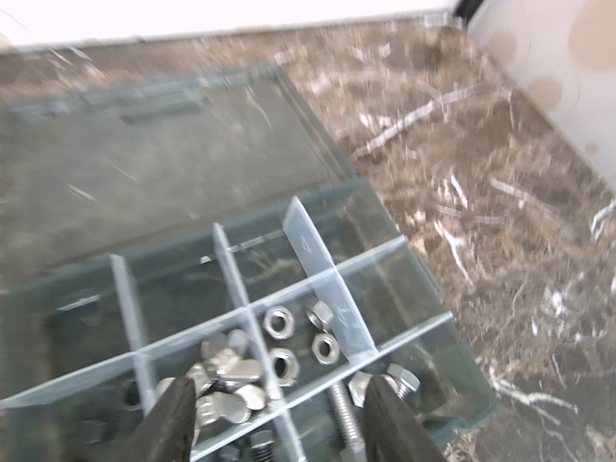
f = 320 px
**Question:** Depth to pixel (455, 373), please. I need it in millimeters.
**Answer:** 280

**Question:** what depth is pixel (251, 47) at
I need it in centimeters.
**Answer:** 42.2

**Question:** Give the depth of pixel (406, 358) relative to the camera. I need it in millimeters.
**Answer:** 296

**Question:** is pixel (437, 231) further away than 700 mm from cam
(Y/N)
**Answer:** N.

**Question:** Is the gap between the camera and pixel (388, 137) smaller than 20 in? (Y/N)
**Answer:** Y.

